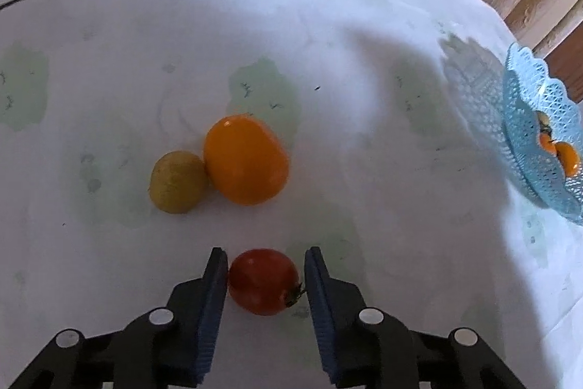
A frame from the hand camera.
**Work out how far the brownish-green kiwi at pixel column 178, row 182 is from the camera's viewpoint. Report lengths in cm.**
approx. 12.7 centimeters

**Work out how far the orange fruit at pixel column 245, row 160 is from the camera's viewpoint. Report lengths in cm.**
approx. 13.2 centimeters

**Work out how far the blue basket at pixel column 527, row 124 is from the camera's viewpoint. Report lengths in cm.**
approx. 18.6 centimeters

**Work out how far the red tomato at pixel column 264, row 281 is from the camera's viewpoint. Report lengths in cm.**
approx. 11.8 centimeters

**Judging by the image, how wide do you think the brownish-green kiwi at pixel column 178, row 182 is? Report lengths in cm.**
approx. 2.6 centimeters

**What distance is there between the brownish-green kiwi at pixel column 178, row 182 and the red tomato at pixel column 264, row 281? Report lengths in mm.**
approx. 53 millimeters

